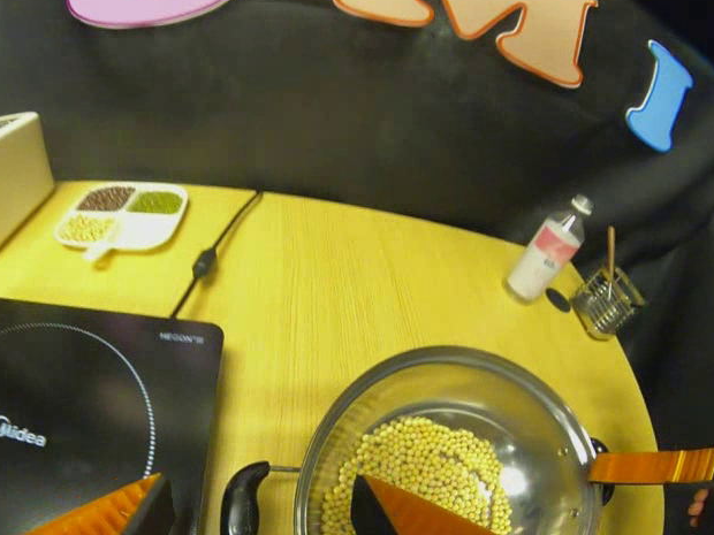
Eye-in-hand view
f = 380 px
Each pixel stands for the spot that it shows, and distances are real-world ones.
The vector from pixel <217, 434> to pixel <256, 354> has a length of 89 mm.
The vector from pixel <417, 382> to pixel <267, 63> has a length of 415 mm.
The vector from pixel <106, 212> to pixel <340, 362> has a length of 341 mm.
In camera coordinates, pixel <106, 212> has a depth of 369 mm.
